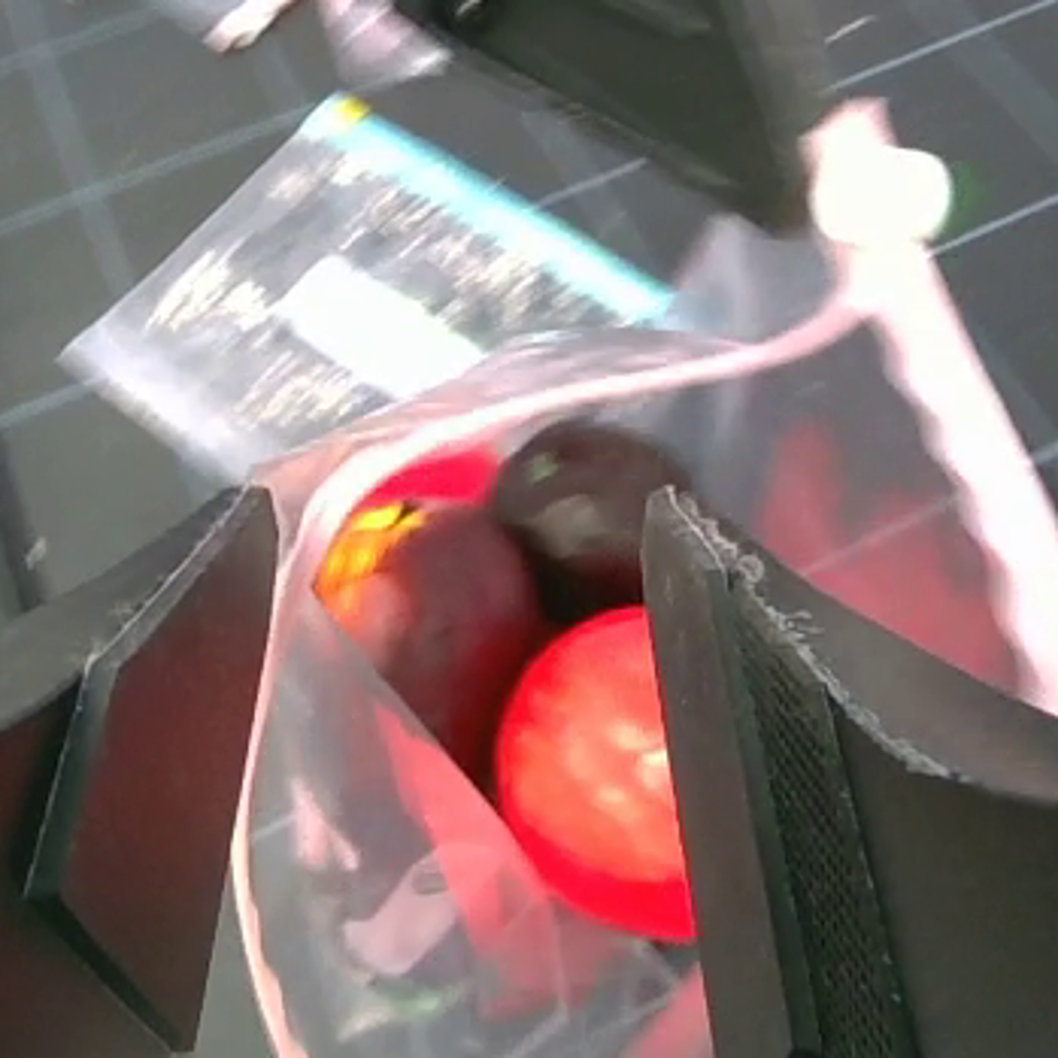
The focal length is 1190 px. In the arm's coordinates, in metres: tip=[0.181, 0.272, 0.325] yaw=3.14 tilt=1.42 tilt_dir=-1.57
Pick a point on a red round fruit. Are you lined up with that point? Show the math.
Red round fruit: pixel (583, 780)
Where the gripper would land if lowered vertically: (491, 815)
Gap right in the picture ≈ 0.023 m
Gap up in the picture ≈ 0.004 m
Picture right, in the arm's axes = (cos(yaw), sin(yaw)) = (cos(3.14), sin(3.14)) = (-1.000, 0.002)
Picture up, in the arm's axes = (-sin(yaw), cos(yaw)) = (-0.002, -1.000)
Move = gap right · picture right + gap up · picture up = 0.023 · (-1.000, 0.002) + 0.004 · (-0.002, -1.000) = (-0.023, -0.004) m
Goal = tip + move = (0.181, 0.272) + (-0.023, -0.004) = (0.158, 0.268) m
Length of the move = √((-0.023)² + (-0.004)²) = 0.023 m
Lined up (within 0.02 m)? 0.023 ≥ 0.02, so no
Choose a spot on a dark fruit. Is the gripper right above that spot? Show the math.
Dark fruit: pixel (571, 492)
Where the gripper would land if lowered vertically: (491, 815)
Gap right in the picture ≈ 0.024 m
Gap up in the picture ≈ 0.091 m
Picture right, in the arm's axes = (cos(yaw), sin(yaw)) = (cos(3.14), sin(3.14)) = (-1.000, 0.002)
Picture up, in the arm's axes = (-sin(yaw), cos(yaw)) = (-0.002, -1.000)
Move = gap right · picture right + gap up · picture up = 0.024 · (-1.000, 0.002) + 0.091 · (-0.002, -1.000) = (-0.024, -0.091) m
Goal = tip + move = (0.181, 0.272) + (-0.024, -0.091) = (0.157, 0.181) m
Length of the move = √((-0.024)² + (-0.091)²) = 0.094 m
Lined up (within 0.02 m)? 0.094 ≥ 0.02, so no
